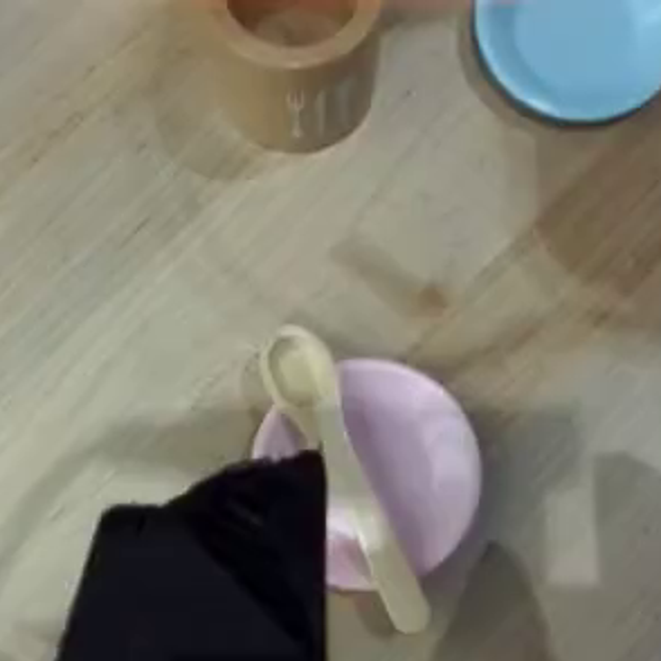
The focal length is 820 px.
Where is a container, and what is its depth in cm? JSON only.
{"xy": [286, 55], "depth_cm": 25.5}
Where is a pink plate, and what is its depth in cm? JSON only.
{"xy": [408, 464], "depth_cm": 28.9}
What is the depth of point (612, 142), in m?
0.315
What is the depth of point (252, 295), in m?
0.302
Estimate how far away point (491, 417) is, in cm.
29.8
